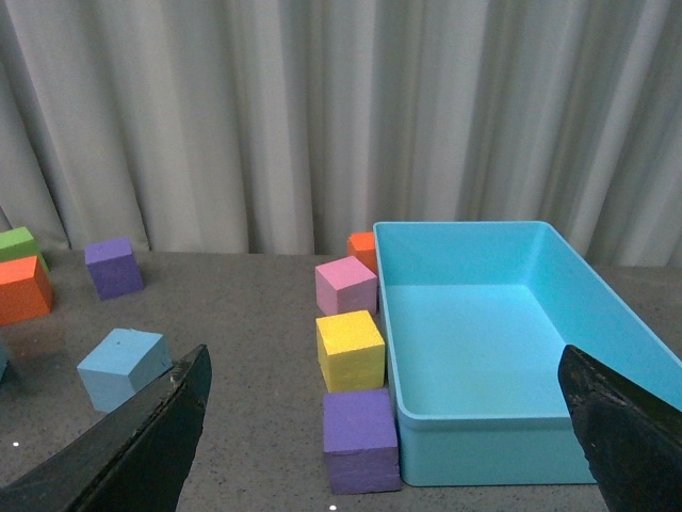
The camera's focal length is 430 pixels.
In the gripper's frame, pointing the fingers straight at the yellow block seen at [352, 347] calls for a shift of 2 mm to the right and 216 mm down.
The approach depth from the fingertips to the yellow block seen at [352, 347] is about 248 mm.
